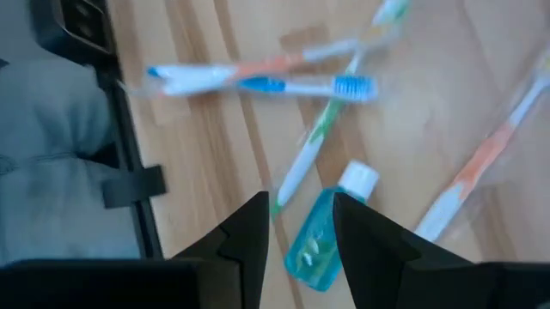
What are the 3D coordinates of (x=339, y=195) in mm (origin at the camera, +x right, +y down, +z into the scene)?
(23, 15, 102)

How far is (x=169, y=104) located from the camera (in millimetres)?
234

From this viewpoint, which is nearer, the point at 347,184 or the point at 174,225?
the point at 347,184

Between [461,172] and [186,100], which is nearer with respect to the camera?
[461,172]

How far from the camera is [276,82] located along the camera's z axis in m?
0.206

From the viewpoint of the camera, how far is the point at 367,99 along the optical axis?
0.673 feet

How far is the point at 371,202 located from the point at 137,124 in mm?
200

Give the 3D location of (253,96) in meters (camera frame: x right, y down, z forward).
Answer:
(-0.018, -0.046, 0.221)

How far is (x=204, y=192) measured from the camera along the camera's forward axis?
22.4 cm

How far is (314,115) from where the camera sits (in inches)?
8.30

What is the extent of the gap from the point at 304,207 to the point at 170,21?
0.193 meters

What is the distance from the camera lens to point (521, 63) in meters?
0.189

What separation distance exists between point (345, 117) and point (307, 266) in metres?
0.111

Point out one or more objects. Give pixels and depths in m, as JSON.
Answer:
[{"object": "small blue bottle", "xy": [320, 240], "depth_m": 0.192}]

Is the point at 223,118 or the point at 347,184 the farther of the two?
the point at 223,118

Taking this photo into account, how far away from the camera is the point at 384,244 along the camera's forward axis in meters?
0.066

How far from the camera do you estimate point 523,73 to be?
188mm

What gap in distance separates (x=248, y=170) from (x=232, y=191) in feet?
0.070
